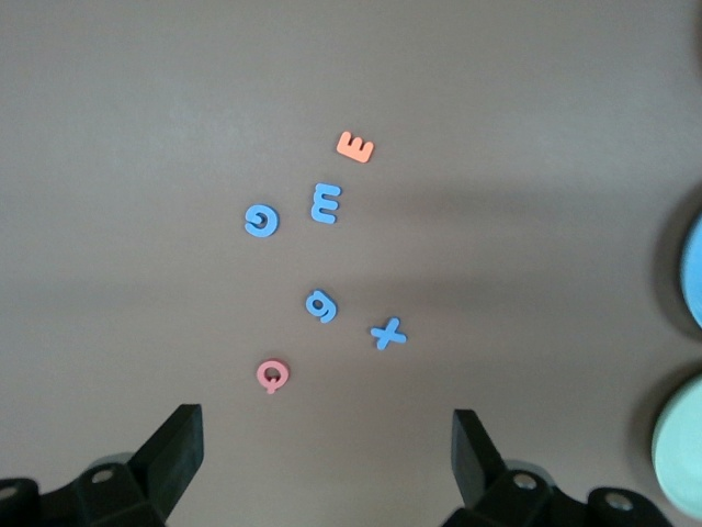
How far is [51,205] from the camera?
0.414 m

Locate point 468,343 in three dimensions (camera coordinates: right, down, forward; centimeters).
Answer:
(12.3, 8.1, 45.7)

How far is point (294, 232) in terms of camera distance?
0.426 meters

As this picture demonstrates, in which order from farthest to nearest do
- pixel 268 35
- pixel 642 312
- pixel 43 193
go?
pixel 642 312 → pixel 43 193 → pixel 268 35

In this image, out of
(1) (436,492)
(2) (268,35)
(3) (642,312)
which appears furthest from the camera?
(1) (436,492)

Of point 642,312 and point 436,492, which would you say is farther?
point 436,492

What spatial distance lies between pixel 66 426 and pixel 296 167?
38.5 centimetres

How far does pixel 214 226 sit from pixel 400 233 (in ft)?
0.612

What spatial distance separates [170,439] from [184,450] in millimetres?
13

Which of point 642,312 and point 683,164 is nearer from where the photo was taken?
point 683,164

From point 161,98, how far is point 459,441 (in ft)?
1.302

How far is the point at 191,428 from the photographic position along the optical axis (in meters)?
0.142

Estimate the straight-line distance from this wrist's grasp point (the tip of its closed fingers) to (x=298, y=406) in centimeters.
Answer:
32.3

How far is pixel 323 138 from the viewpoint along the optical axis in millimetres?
407

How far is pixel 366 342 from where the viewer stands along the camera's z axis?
45.4cm

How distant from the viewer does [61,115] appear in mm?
396

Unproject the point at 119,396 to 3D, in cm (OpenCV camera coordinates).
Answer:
(-25.8, 14.1, 46.2)

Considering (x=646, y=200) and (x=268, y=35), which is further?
(x=646, y=200)

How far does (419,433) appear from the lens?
18.93 inches

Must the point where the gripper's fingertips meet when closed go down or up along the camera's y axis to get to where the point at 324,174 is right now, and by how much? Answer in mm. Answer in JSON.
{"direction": "up", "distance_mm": 154}

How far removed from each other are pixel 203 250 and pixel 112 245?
9.1cm

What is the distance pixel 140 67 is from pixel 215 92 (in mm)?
71

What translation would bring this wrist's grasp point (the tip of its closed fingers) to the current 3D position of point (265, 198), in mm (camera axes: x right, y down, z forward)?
(-77, -131, 254)

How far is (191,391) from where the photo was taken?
0.463 meters

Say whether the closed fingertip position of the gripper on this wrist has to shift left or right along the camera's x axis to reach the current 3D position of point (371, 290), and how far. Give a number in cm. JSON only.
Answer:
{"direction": "right", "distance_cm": 2.8}

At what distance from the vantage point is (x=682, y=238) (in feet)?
1.434

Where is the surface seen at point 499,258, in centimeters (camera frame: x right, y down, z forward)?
(14.9, -1.0, 43.7)
